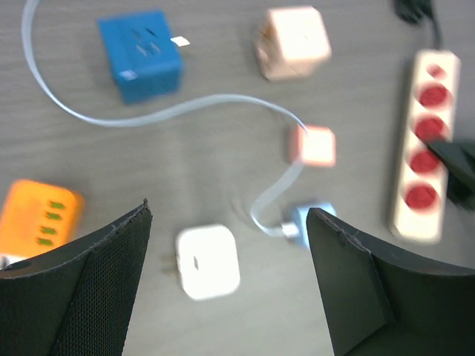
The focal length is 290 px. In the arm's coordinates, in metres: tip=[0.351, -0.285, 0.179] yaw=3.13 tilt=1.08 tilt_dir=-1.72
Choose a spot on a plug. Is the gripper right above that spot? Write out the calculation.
Plug: at (147, 64)
Spot straight below the gripper: (191, 225)
Error right in the picture ≈ -0.052 m
Error up in the picture ≈ 0.133 m
Picture right, in the arm's axes = (cos(yaw), sin(yaw)) = (cos(3.13), sin(3.13)) = (-1.000, 0.012)
Picture up, in the arm's axes = (-sin(yaw), cos(yaw)) = (-0.012, -1.000)
Move = error right × picture right + error up × picture up = -0.052 × (-1.000, 0.012) + 0.133 × (-0.012, -1.000) = (0.050, -0.134) m
Target = tip + move = (0.351, -0.285) + (0.050, -0.134) = (0.401, -0.419) m
Distance to move = √(0.050² + (-0.134)²) = 0.143 m
Lined up (within 0.02 m)? 0.143 ≥ 0.02, so no
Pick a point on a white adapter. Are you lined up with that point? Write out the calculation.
White adapter: at (206, 252)
Spot straight below the gripper: (191, 225)
Error right in the picture ≈ 0.013 m
Error up in the picture ≈ -0.027 m
Picture right, in the arm's axes = (cos(yaw), sin(yaw)) = (cos(3.13), sin(3.13)) = (-1.000, 0.012)
Picture up, in the arm's axes = (-sin(yaw), cos(yaw)) = (-0.012, -1.000)
Move = error right × picture right + error up × picture up = 0.013 × (-1.000, 0.012) + (-0.027) × (-0.012, -1.000) = (-0.013, 0.027) m
Target = tip + move = (0.351, -0.285) + (-0.013, 0.027) = (0.338, -0.258) m
Distance to move = √((-0.013)² + 0.027²) = 0.030 m
Lined up (within 0.02 m)? 0.030 ≥ 0.02, so no
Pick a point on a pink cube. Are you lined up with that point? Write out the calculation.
Pink cube: at (314, 148)
Spot straight below the gripper: (191, 225)
Error right in the picture ≈ 0.128 m
Error up in the picture ≈ 0.084 m
Picture right, in the arm's axes = (cos(yaw), sin(yaw)) = (cos(3.13), sin(3.13)) = (-1.000, 0.012)
Picture up, in the arm's axes = (-sin(yaw), cos(yaw)) = (-0.012, -1.000)
Move = error right × picture right + error up × picture up = 0.128 × (-1.000, 0.012) + 0.084 × (-0.012, -1.000) = (-0.129, -0.082) m
Target = tip + move = (0.351, -0.285) + (-0.129, -0.082) = (0.222, -0.367) m
Distance to move = √((-0.129)² + (-0.082)²) = 0.153 m
Lined up (within 0.02 m)? 0.153 ≥ 0.02, so no
